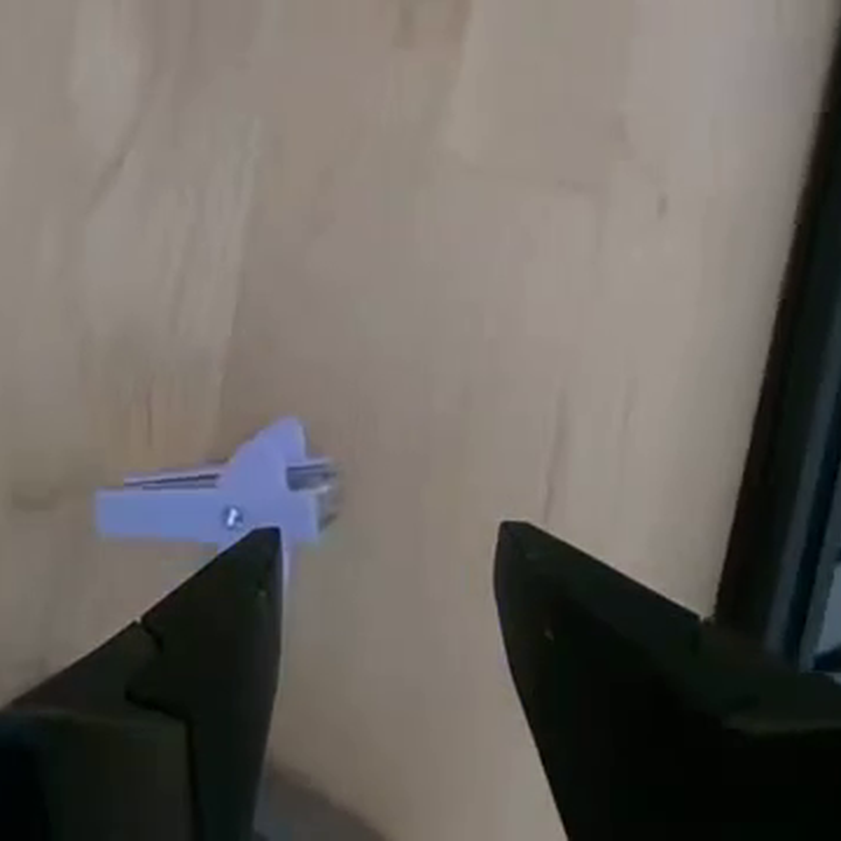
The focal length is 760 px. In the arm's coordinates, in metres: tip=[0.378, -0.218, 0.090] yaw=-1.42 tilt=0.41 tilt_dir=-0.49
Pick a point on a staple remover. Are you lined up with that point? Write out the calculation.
Staple remover: at (225, 498)
Where the gripper would land: (313, 512)
Gap right in the image: about -0.016 m
Gap up in the image: about 0.001 m
Image right, in the arm's axes = (cos(yaw), sin(yaw)) = (cos(-1.42), sin(-1.42)) = (0.150, -0.989)
Image up, in the arm's axes = (-sin(yaw), cos(yaw)) = (0.989, 0.150)
Move = gap right * image right + gap up * image up = -0.016 * (0.150, -0.989) + 0.001 * (0.989, 0.150) = (-0.001, 0.016) m
Goal = tip + move = (0.378, -0.218) + (-0.001, 0.016) = (0.377, -0.202) m
Distance to move = sqrt((-0.001)^2 + 0.016^2) = 0.016 m
Lined up (within 0.02 m)? 0.016 < 0.02, so yes
